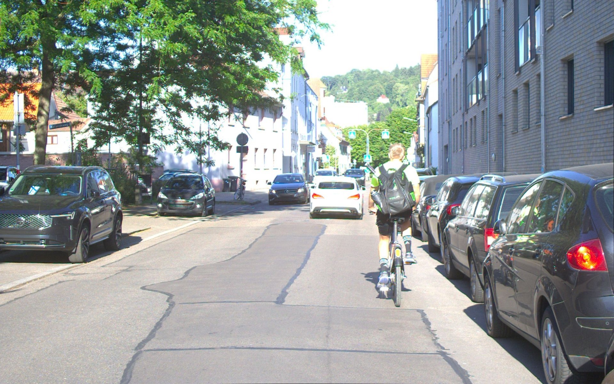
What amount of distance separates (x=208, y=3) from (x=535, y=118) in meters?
9.61

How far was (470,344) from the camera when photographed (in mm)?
9933

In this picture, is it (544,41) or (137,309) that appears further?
(544,41)

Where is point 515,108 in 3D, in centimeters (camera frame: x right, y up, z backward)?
(670, 251, -3490)

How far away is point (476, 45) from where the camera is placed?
175 feet

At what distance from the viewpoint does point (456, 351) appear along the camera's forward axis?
9702 mm

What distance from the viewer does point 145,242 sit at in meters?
26.0

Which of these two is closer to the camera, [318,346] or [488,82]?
[318,346]

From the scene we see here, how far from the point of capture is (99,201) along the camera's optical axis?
21.0m

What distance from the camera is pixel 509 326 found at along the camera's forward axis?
10.00 meters

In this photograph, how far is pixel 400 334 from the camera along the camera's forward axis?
1041cm

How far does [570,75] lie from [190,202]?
687 inches

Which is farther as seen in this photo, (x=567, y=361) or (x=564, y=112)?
(x=564, y=112)

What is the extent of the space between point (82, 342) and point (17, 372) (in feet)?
5.01

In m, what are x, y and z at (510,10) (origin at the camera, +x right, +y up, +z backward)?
(7.01, 6.04, -37.42)

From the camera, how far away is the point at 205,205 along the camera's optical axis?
38.4 m

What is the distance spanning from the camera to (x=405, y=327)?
1094 cm

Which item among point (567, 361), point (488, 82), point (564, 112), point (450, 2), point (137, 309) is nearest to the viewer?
point (567, 361)

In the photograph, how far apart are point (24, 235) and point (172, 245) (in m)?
5.04

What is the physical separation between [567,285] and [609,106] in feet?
45.8

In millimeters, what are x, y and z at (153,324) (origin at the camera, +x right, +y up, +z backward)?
(-1528, -1370, -11071)

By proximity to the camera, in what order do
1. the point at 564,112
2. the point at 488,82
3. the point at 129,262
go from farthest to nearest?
the point at 488,82 > the point at 564,112 > the point at 129,262

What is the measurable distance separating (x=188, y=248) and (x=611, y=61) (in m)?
9.20
